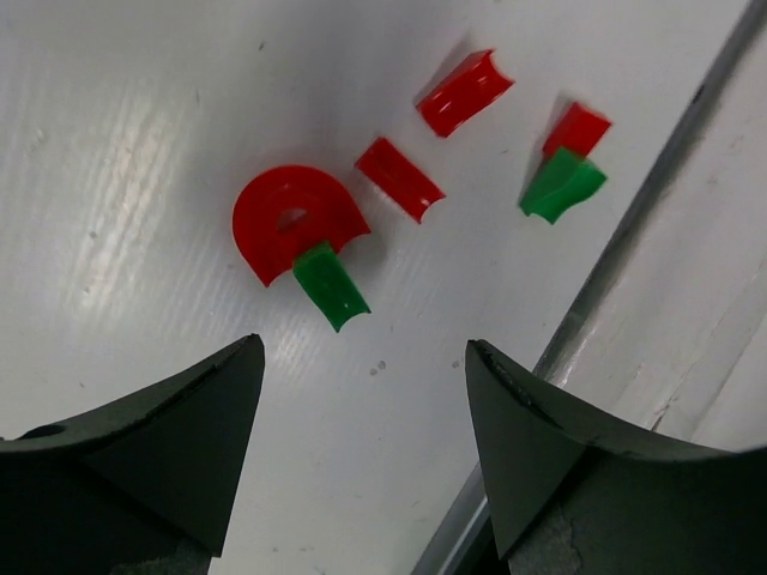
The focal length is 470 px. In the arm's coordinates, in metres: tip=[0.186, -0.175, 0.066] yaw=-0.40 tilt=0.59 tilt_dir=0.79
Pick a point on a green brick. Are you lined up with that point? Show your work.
Green brick: pixel (330, 285)
Where the gripper would land: (347, 311)
Error right in the image ≈ -0.007 m
Error up in the image ≈ 0.011 m
Image right, in the arm's axes = (cos(yaw), sin(yaw)) = (cos(-0.40), sin(-0.40)) = (0.921, -0.389)
Image up, in the arm's axes = (-sin(yaw), cos(yaw)) = (0.389, 0.921)
Move = error right * image right + error up * image up = -0.007 * (0.921, -0.389) + 0.011 * (0.389, 0.921) = (-0.002, 0.013) m
Goal = tip + move = (0.186, -0.175) + (-0.002, 0.013) = (0.184, -0.162) m
Distance to move = sqrt((-0.002)^2 + 0.013^2) = 0.013 m
Lined up (within 0.02 m)? 0.013 < 0.02, so yes
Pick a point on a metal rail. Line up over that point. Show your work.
Metal rail: pixel (623, 258)
Where the gripper would land: (347, 311)
Error right in the image ≈ 0.148 m
Error up in the image ≈ 0.003 m
Image right, in the arm's axes = (cos(yaw), sin(yaw)) = (cos(-0.40), sin(-0.40)) = (0.921, -0.389)
Image up, in the arm's axes = (-sin(yaw), cos(yaw)) = (0.389, 0.921)
Move = error right * image right + error up * image up = 0.148 * (0.921, -0.389) + 0.003 * (0.389, 0.921) = (0.137, -0.055) m
Goal = tip + move = (0.186, -0.175) + (0.137, -0.055) = (0.323, -0.230) m
Distance to move = sqrt(0.137^2 + (-0.055)^2) = 0.148 m
Lined up to begin with (within 0.02 m)? 0.148 >= 0.02, so no
